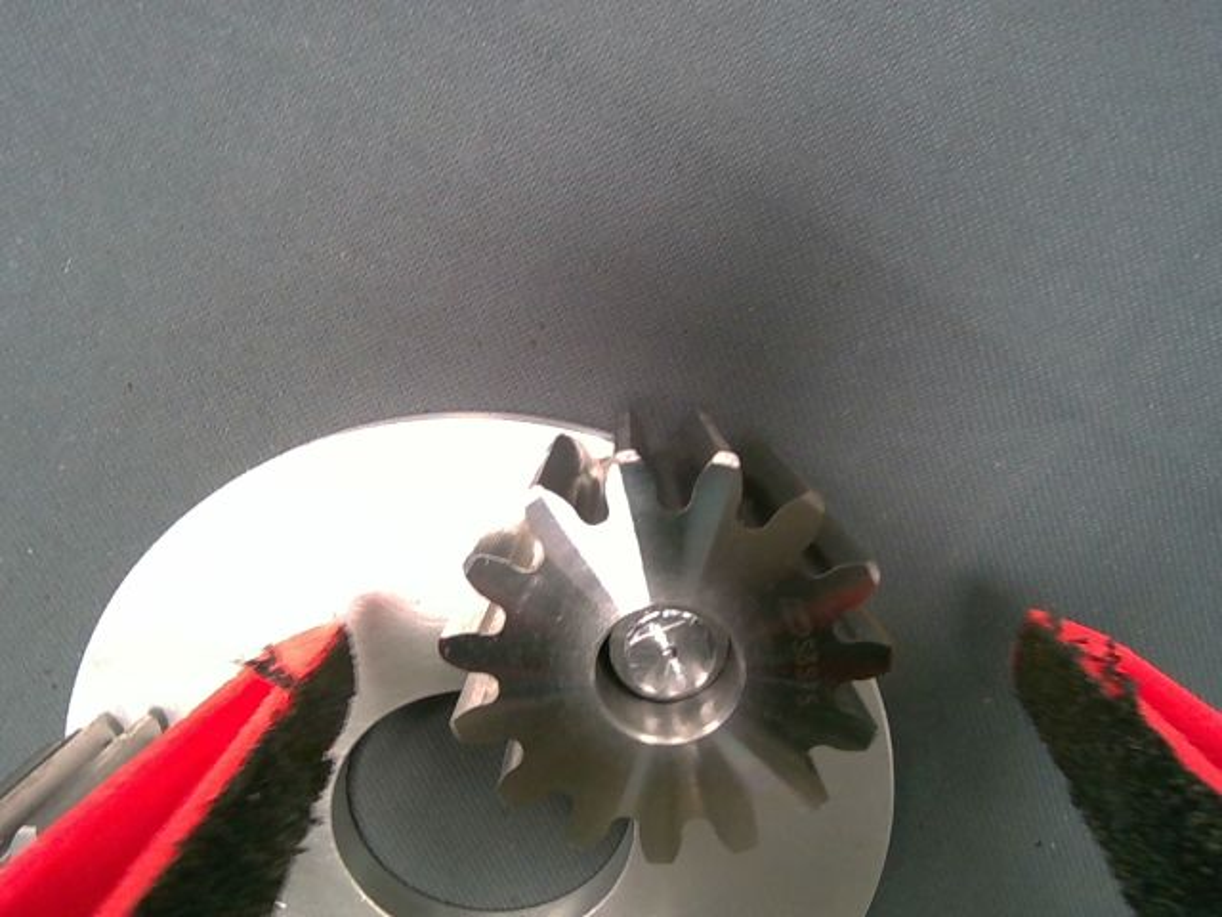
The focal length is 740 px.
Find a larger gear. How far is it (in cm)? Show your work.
Pixel: (669, 650)
Endpoints: (513, 530), (810, 756)
Apparent size = √((810 − 513)² + (756 − 530)²) = 373 px
Actual size ≈ 4.2 cm
Depth = focal length × actual size ÷ apparent size = 740 × 4.2 ÷ 373 = 8.3 cm
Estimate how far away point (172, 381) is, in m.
0.11
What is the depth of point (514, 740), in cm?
8.1
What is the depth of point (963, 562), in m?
0.12
